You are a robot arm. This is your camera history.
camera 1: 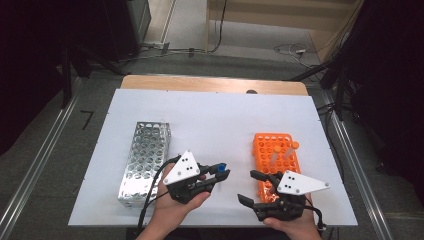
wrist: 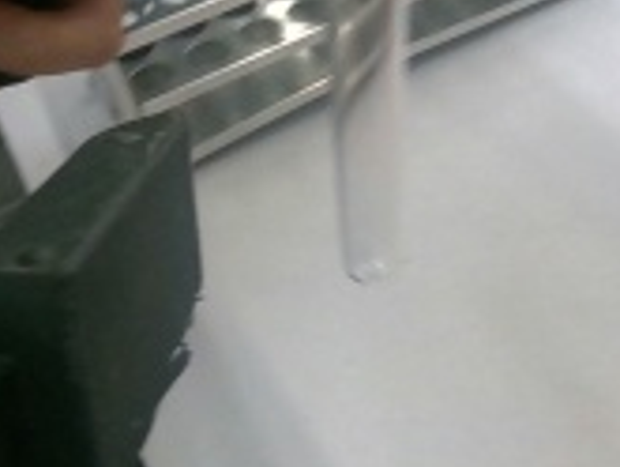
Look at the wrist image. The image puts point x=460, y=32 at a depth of thirty-six centimetres.
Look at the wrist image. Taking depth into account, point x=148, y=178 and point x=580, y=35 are thirty-two centimetres apart.
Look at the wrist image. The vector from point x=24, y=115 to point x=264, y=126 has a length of twelve centimetres.
